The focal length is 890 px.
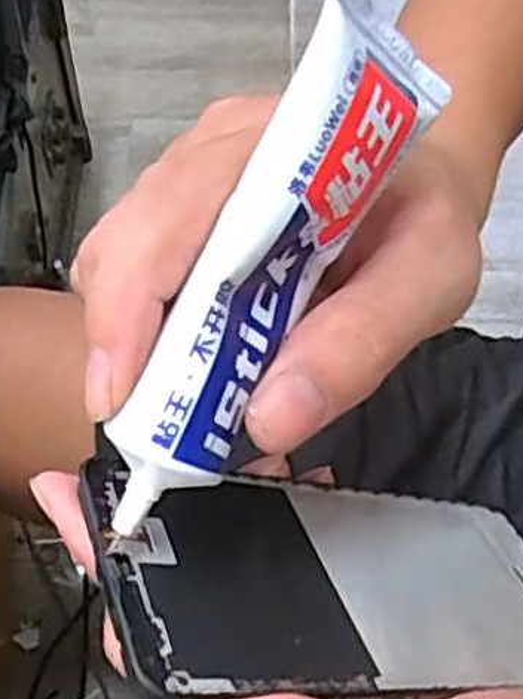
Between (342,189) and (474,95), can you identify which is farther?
(474,95)

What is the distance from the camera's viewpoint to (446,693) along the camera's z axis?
8.51 inches

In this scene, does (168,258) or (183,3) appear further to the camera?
(183,3)

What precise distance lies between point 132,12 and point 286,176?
1.225 m

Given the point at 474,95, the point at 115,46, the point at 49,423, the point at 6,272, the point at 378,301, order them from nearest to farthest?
the point at 378,301, the point at 474,95, the point at 49,423, the point at 6,272, the point at 115,46

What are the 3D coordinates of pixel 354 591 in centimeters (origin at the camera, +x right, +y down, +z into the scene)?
(2.5, 6.4, 23.6)

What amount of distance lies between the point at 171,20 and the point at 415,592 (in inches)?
47.04

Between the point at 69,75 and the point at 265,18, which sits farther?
the point at 265,18

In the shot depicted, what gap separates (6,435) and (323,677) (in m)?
0.311

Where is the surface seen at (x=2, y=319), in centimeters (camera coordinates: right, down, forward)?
(-14.9, -1.7, 50.8)

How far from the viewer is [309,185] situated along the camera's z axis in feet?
0.627

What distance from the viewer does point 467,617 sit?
249 millimetres

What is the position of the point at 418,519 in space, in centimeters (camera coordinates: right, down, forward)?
(4.9, 5.4, 28.0)

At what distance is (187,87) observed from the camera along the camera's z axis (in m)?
1.231

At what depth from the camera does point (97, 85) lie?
123.4 centimetres

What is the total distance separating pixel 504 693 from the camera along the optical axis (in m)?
0.217

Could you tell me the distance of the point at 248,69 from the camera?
49.32 inches

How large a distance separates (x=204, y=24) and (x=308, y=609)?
1.209m

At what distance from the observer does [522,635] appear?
0.824 ft

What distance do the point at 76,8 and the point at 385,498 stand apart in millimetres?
1203

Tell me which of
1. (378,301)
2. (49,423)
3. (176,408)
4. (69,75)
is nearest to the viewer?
(176,408)

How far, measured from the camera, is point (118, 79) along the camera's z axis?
124.1 cm

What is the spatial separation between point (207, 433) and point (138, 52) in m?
1.171
